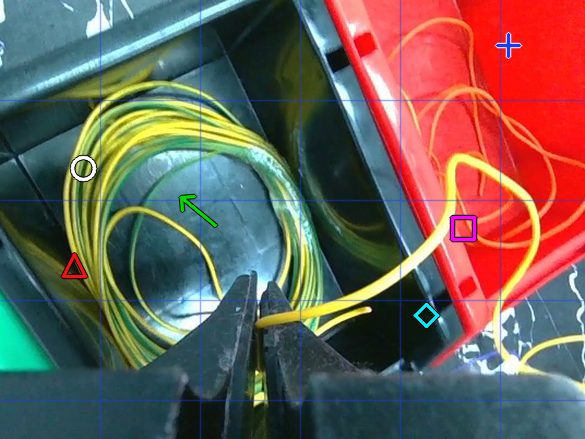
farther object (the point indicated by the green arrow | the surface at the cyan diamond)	The point indicated by the green arrow
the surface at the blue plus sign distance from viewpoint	23.2 cm
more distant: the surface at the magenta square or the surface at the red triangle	The surface at the magenta square
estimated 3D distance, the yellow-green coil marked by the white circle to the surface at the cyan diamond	13.4 cm
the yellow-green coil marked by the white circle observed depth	16.6 cm
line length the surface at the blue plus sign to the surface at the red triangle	21.9 cm
